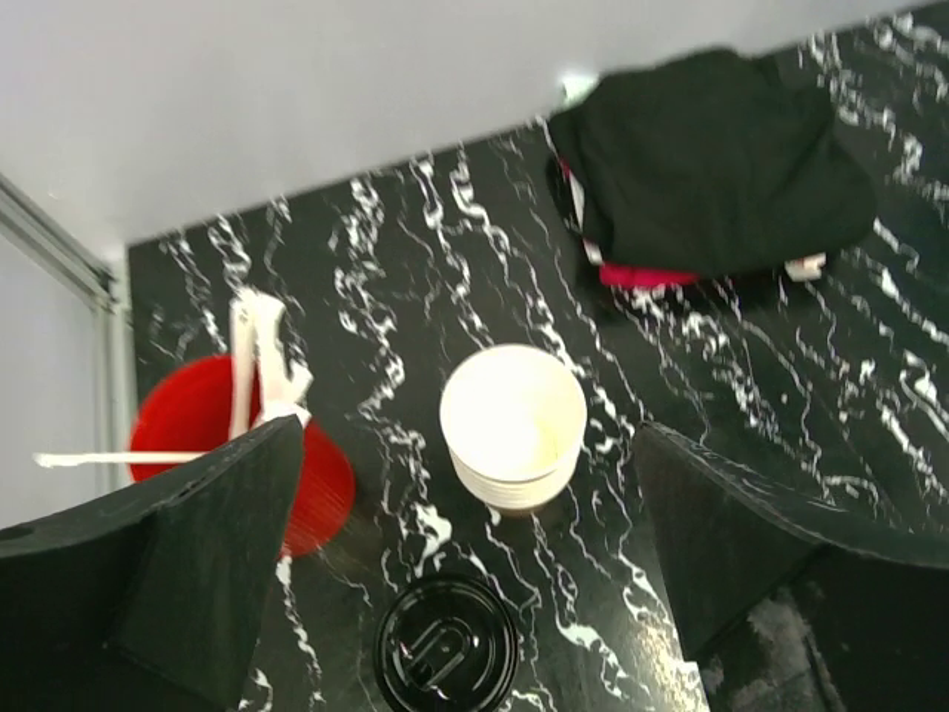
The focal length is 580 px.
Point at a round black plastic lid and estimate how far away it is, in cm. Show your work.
Location: (447, 638)
Edges: (377, 643), (516, 643)
Size in the image = 516 - 377 = 139 px
True size: about 8.8 cm
Depth = focal length * true size / size in the image = 580 * 8.8 / 139 = 36.7 cm
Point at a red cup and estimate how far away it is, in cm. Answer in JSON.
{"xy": [186, 414], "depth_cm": 40.5}
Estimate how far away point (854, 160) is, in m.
0.566
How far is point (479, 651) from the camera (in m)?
0.367
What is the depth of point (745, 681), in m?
0.090
